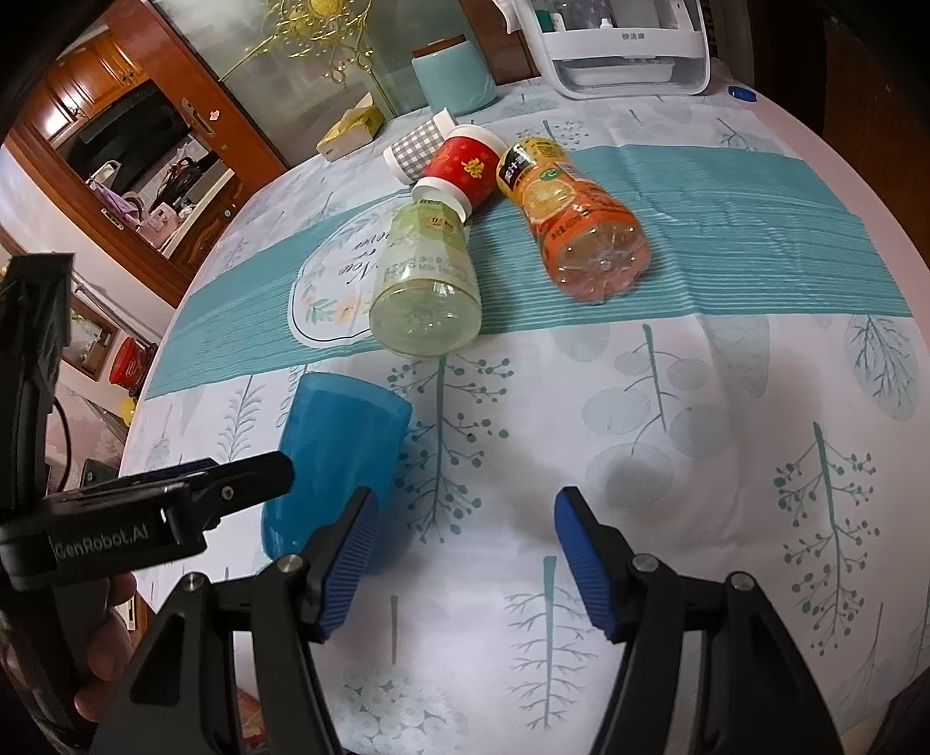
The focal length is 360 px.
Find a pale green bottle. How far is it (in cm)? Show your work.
Position in the image: (428, 299)
Endpoints: (376, 278), (476, 278)
Size in pixels = 476 − 376 = 100 px
Real size ≈ 5.6 cm
Depth = focal length × real size ÷ size in pixels = 360 × 5.6 ÷ 100 = 20.2 cm
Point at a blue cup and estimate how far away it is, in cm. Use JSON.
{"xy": [343, 436], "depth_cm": 16.4}
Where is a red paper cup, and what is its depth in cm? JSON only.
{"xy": [460, 176], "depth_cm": 24.1}
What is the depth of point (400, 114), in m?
0.56
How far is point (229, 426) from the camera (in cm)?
28.6
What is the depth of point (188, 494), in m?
0.08
